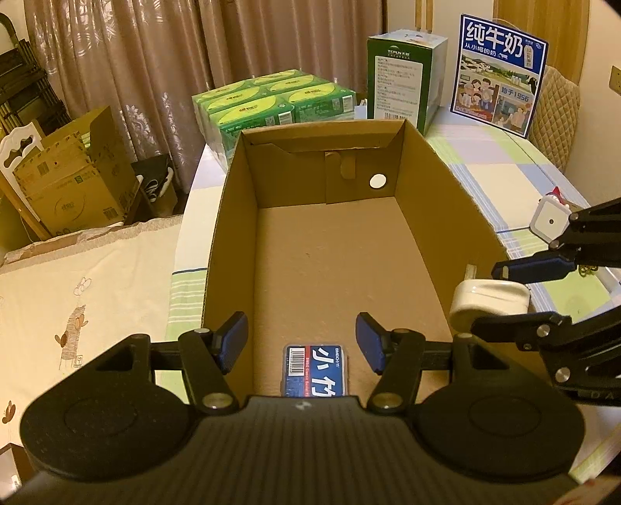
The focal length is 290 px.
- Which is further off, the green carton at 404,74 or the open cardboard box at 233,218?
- the green carton
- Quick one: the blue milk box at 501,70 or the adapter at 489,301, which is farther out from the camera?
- the blue milk box
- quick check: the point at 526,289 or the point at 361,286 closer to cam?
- the point at 526,289
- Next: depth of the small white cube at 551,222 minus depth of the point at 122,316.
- roughly -0.303 metres
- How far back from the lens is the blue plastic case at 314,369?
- roughly 0.232 metres
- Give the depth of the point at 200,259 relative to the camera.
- roughly 0.370 metres
